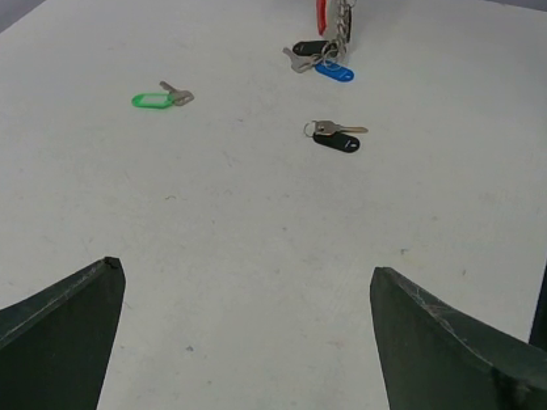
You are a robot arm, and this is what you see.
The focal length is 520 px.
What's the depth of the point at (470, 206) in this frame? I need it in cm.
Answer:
45.6 centimeters
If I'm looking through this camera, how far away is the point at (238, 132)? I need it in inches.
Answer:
20.9 inches
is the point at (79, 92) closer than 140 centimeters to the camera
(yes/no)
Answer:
yes
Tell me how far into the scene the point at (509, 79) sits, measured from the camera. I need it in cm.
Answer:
56.5 centimeters
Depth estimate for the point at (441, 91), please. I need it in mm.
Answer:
558 millimeters
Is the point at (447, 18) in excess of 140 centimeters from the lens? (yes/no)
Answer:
no
